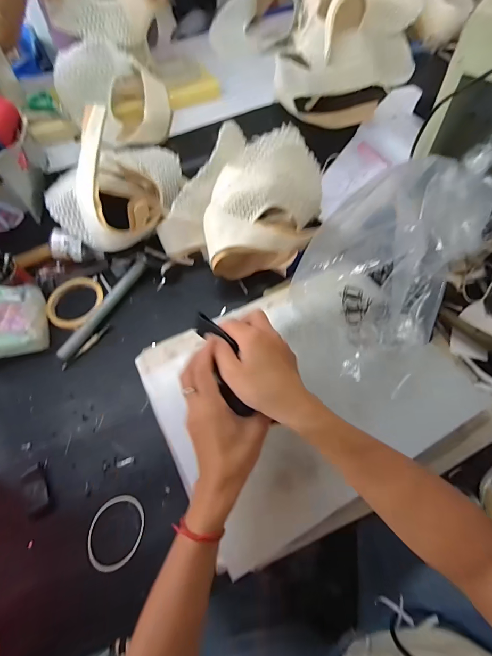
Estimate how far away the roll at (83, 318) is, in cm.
58.1
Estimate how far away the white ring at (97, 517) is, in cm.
41.7
